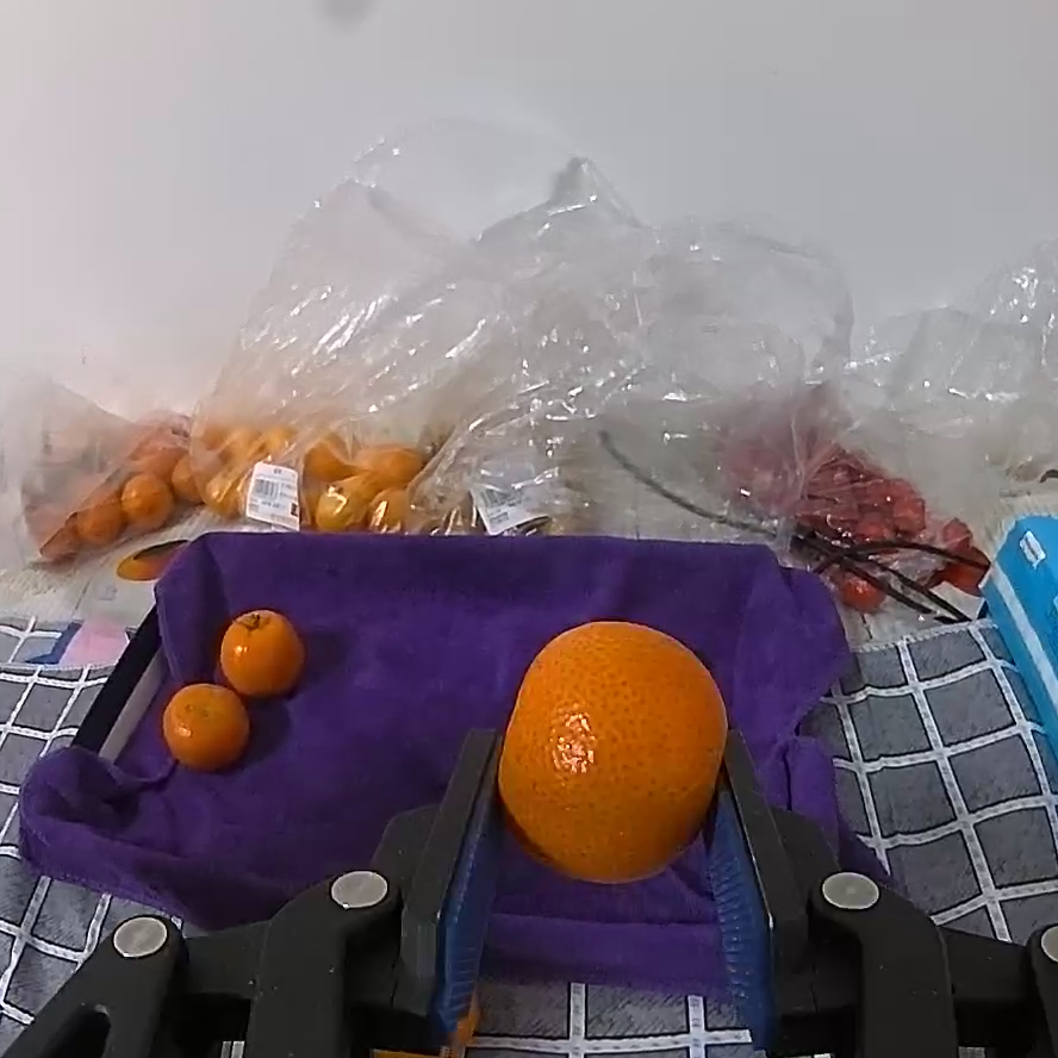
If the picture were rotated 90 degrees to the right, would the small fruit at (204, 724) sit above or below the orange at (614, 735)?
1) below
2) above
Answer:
2
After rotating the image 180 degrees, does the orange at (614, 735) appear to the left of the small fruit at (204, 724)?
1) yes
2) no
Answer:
1
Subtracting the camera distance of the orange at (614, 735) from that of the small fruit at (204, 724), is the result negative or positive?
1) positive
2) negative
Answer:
1
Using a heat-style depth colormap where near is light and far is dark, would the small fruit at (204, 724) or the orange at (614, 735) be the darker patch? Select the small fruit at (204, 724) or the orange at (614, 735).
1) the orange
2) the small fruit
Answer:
2
